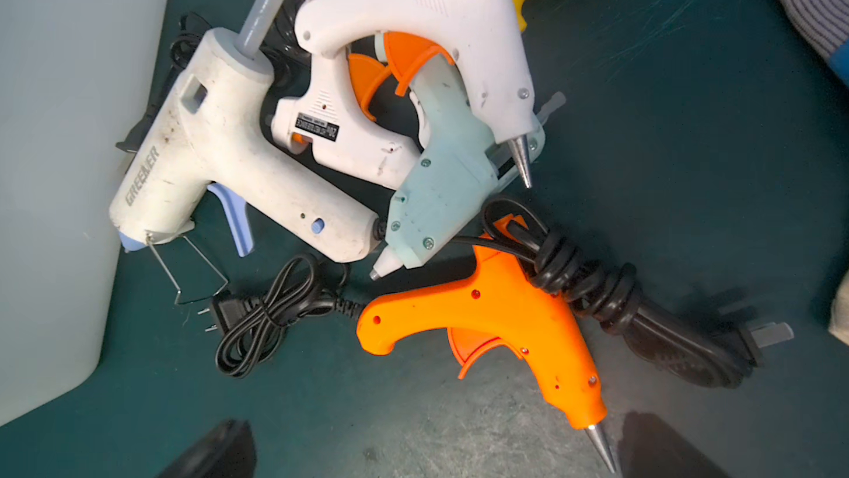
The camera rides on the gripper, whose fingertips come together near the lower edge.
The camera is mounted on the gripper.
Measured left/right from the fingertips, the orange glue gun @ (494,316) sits 3 cm to the right.
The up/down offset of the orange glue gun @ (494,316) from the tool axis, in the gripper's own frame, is 5 cm down.
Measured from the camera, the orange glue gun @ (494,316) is 21 cm away.
